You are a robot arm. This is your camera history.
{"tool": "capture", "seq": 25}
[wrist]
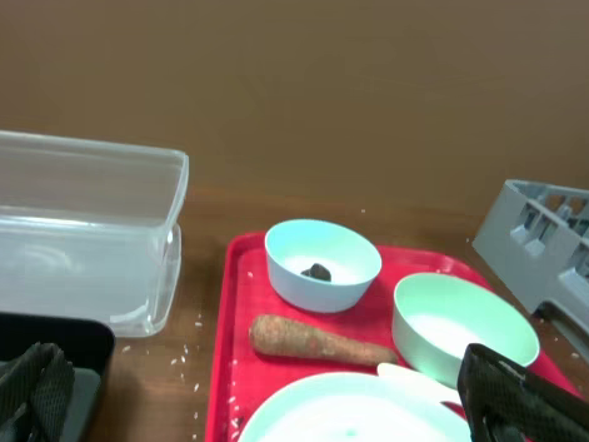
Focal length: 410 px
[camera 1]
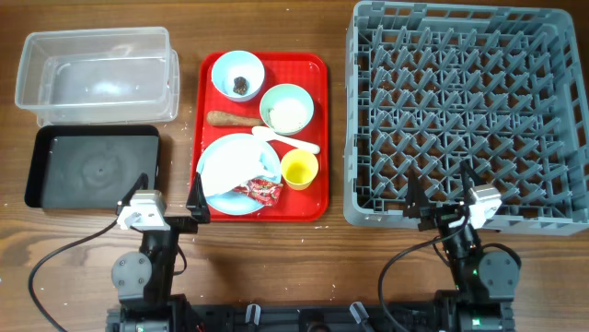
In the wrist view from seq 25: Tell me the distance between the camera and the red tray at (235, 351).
13.1 in.
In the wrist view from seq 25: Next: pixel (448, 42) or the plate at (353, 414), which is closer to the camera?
The plate at (353, 414).
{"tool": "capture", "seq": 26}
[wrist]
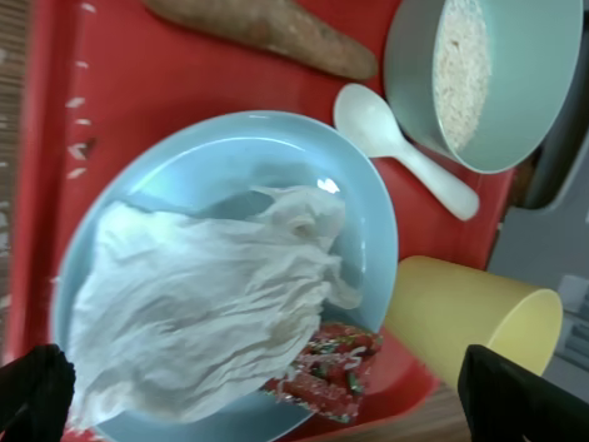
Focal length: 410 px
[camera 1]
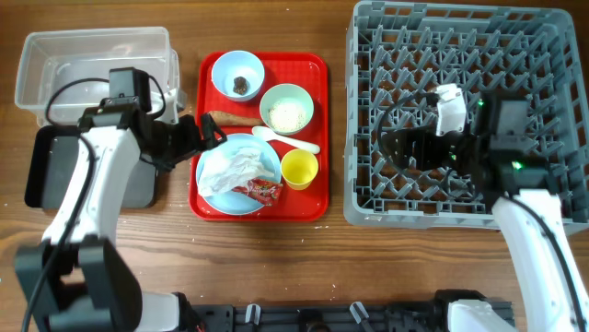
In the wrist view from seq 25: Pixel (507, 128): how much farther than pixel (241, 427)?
14.2 in.
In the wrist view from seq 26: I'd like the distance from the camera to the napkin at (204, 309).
7.2 in.
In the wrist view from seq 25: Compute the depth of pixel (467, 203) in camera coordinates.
27.1 in.
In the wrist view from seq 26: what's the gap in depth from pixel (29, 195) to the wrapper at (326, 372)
4.0 in.
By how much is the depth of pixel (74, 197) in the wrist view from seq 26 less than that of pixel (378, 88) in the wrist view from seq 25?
16.6 in.
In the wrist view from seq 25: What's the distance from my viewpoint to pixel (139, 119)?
22.1 in.
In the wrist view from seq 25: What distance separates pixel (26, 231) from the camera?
10.4 in.
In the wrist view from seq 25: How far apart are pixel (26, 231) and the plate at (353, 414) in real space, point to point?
10.4 in.
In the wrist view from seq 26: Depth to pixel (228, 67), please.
7.1 in.
